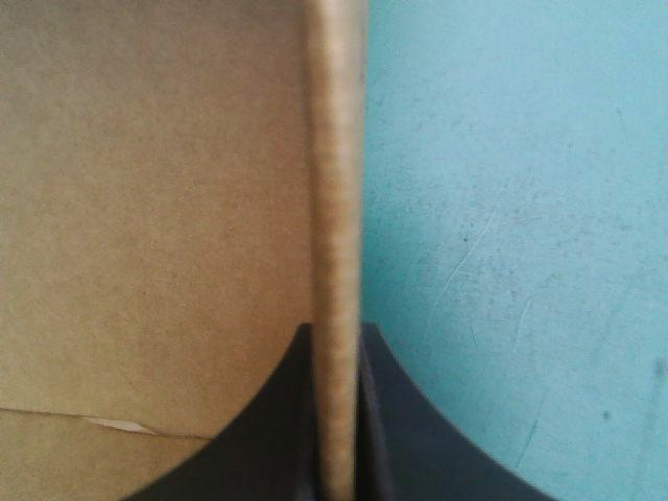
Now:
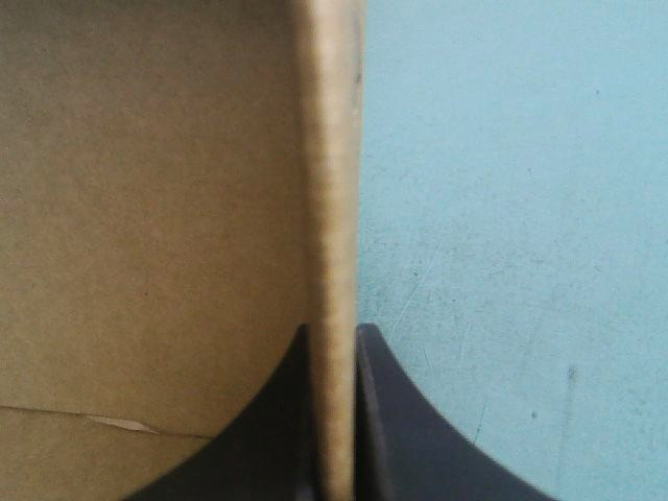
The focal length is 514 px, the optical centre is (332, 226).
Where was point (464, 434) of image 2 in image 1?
[516, 431]
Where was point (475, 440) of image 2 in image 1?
[529, 440]
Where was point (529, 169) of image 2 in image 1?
[619, 111]
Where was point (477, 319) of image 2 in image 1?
[540, 296]
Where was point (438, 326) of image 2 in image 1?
[490, 302]
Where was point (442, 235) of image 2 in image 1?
[500, 193]
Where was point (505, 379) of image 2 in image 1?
[572, 369]
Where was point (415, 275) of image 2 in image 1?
[465, 240]
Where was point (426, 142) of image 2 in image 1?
[486, 81]
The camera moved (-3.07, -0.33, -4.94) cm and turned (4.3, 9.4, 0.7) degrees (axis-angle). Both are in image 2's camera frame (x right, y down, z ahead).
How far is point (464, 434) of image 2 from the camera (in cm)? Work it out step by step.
In image 1: (516, 431)
Lens distortion: small
Corrected for the turn = (516, 431) rotated by (-4.3, -9.4, -0.7) degrees = (432, 465)
Disparity in x = 432 - 464 = -32 px
Pixels from centre = 432 - 332 = 100 px
Depth = (focal length * move right - pixels from centre * move ahead) / disparity = (514 * (-3.07) - 100 * (-4.94)) / (-32) = (-1577.98 - (-494)) / (-32) = -1083.98 / (-32) = 33.9 cm
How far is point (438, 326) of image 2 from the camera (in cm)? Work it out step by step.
In image 1: (490, 302)
Lens distortion: small
Corrected for the turn = (490, 302) rotated by (-4.3, -9.4, -0.7) degrees = (404, 337)
Disparity in x = 404 - 438 = -34 px
Pixels from centre = 404 - 332 = 72 px
Depth = (focal length * move right - pixels from centre * move ahead) / disparity = (514 * (-3.07) - 72 * (-4.94)) / (-34) = (-1577.98 - (-355.68)) / (-34) = -1222.3 / (-34) = 35.9 cm
